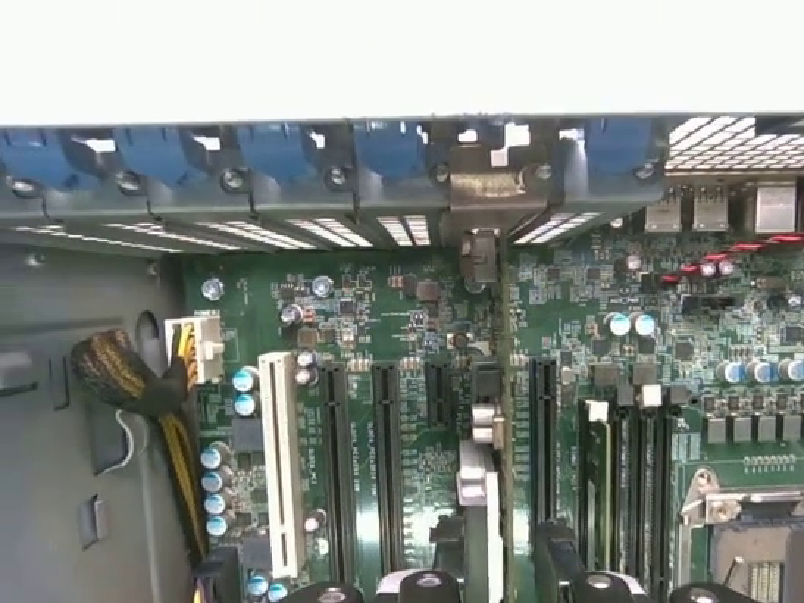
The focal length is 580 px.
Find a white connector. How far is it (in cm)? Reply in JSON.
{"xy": [275, 366], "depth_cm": 21.4}
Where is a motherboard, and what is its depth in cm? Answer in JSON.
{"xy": [684, 419], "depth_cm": 23.7}
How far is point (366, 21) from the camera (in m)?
0.072
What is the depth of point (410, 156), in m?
0.107
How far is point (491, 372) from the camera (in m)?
0.179
